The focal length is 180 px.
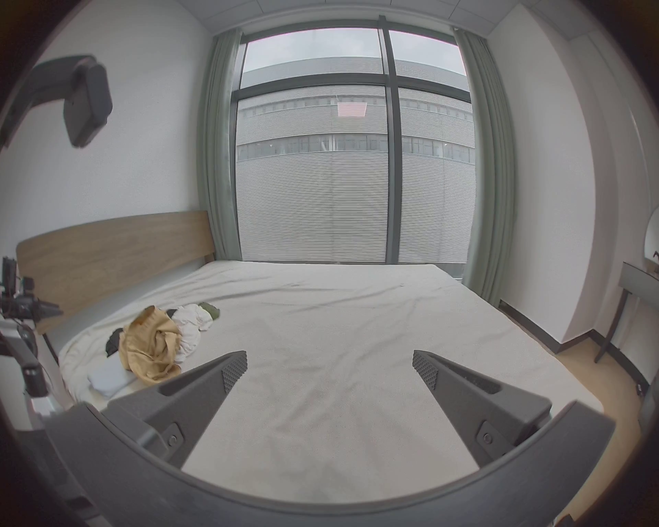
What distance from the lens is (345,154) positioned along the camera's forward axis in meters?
1.36

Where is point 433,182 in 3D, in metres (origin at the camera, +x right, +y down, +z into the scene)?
(0.863, -0.676, 1.252)

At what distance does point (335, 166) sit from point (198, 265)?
150.3cm

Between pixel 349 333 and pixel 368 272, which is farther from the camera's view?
pixel 368 272

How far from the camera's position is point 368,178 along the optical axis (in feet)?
4.58

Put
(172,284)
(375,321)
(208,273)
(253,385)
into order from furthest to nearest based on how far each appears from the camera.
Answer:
1. (208,273)
2. (172,284)
3. (375,321)
4. (253,385)

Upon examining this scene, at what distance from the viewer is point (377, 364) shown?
449 millimetres

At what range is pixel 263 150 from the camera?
139.7 cm

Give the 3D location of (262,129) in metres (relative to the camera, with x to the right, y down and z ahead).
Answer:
(-0.609, -1.237, 1.339)

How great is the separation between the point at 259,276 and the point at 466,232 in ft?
5.62

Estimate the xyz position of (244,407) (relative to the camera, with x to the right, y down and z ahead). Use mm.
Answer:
(-195, 330, 316)

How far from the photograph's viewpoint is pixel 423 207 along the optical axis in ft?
4.33

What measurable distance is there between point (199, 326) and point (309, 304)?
0.47 meters

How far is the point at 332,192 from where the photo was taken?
1.46m

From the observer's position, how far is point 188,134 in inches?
42.53

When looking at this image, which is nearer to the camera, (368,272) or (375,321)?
(375,321)

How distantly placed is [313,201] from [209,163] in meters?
0.99

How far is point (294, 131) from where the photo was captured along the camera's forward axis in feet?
4.37

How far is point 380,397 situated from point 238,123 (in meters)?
2.18

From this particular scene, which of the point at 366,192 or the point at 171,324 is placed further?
the point at 366,192

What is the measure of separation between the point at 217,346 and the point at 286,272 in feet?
2.43

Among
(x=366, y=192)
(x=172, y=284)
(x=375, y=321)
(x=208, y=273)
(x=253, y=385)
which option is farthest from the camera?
(x=366, y=192)

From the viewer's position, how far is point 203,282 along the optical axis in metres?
0.99
